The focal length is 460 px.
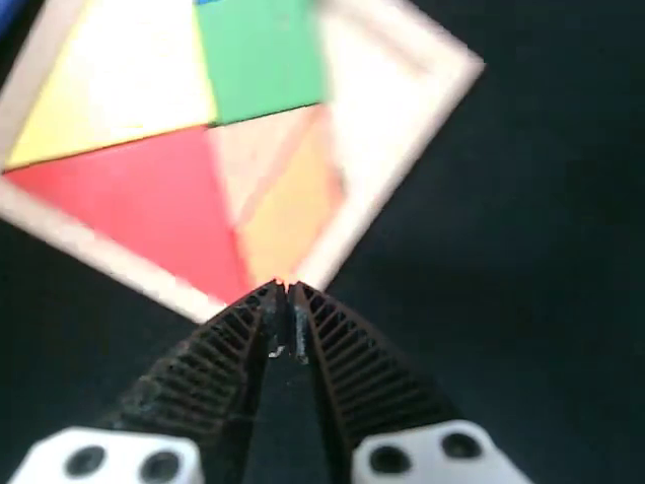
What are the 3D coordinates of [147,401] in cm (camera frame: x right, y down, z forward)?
(-3.3, 3.0, 8.6)

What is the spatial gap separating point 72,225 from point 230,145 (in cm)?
6.1

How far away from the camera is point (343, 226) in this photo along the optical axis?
0.542 ft

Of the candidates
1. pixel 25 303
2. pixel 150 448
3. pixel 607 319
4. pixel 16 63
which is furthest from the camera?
pixel 607 319

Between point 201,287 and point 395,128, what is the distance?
89mm

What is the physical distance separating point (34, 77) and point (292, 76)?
80 millimetres

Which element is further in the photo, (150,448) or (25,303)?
(25,303)

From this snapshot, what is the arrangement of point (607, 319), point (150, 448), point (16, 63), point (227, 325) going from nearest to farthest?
point (150, 448) → point (227, 325) → point (16, 63) → point (607, 319)

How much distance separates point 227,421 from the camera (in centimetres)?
8.3

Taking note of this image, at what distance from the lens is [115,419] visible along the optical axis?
82 mm

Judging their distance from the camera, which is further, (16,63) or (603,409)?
(603,409)

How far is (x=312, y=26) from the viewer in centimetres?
15.0

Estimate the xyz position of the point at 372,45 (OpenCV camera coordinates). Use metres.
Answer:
(0.017, -0.065, 0.153)

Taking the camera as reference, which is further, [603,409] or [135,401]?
[603,409]

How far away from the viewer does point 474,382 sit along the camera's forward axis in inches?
7.43

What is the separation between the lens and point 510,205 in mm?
173

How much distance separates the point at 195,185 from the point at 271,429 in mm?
102

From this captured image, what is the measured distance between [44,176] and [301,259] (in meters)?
0.090

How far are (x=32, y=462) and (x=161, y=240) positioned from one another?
0.311 ft

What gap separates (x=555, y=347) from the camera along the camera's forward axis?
188mm

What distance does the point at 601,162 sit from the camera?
0.172 meters

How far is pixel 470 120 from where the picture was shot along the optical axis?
0.539ft

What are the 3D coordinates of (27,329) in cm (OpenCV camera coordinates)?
(-10.7, 3.2, 16.7)
